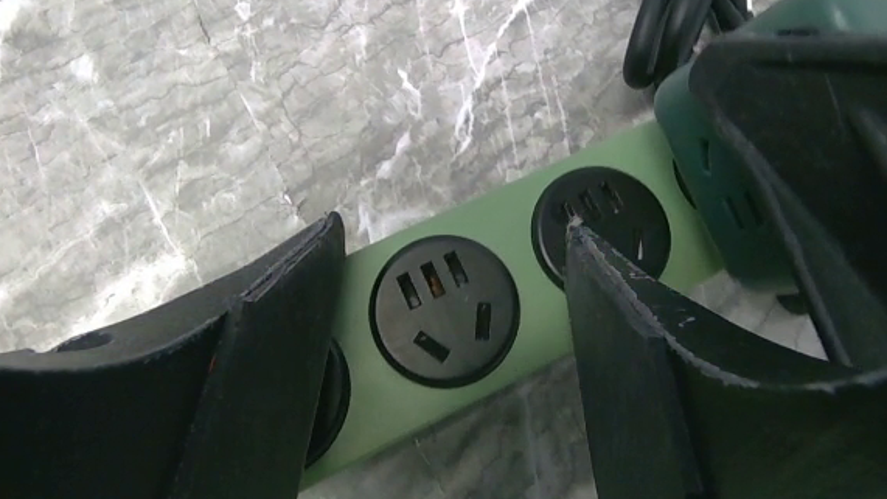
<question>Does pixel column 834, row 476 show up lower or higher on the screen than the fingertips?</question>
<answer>lower</answer>
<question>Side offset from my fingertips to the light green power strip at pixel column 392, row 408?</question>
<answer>left 0.014 metres</answer>
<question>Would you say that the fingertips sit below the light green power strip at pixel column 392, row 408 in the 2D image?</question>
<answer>no</answer>
